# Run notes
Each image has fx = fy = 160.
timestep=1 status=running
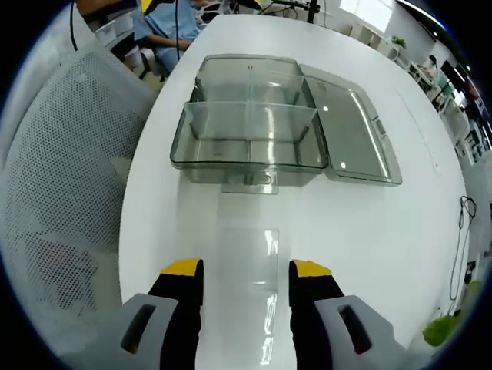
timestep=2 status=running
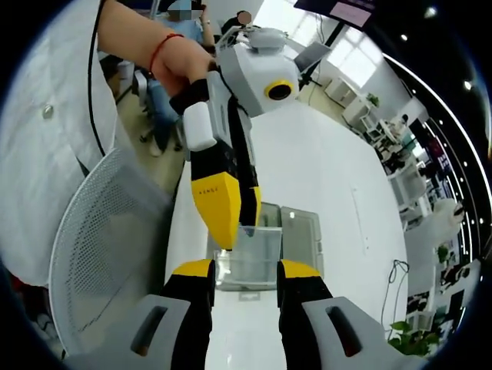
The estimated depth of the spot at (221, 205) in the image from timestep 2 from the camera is one hundred four millimetres.
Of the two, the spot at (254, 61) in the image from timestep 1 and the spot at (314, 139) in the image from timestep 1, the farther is the spot at (254, 61) in the image from timestep 1.
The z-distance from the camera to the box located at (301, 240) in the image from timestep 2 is three hundred nineteen millimetres.
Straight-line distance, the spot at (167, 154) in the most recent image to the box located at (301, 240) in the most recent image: one thousand one hundred sixty-three millimetres.
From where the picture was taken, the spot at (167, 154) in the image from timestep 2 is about one thousand one hundred forty-one millimetres away.
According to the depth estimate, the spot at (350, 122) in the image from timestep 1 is one hundred fifty-three millimetres from the camera.
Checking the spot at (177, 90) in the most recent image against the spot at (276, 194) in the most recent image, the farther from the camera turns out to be the spot at (276, 194) in the most recent image.
